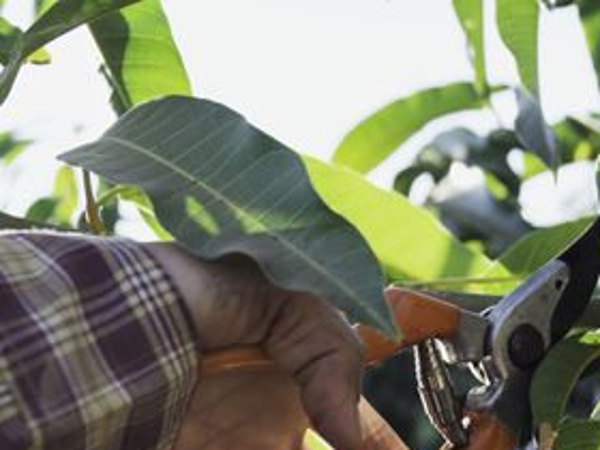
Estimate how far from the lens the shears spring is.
98.6 centimetres
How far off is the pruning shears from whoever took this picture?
99.3 centimetres
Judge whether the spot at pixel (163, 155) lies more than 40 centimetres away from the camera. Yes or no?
yes
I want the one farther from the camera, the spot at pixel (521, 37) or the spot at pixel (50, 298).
the spot at pixel (521, 37)
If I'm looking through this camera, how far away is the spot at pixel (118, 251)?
86.5 centimetres
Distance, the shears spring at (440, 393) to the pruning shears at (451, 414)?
1.1 centimetres
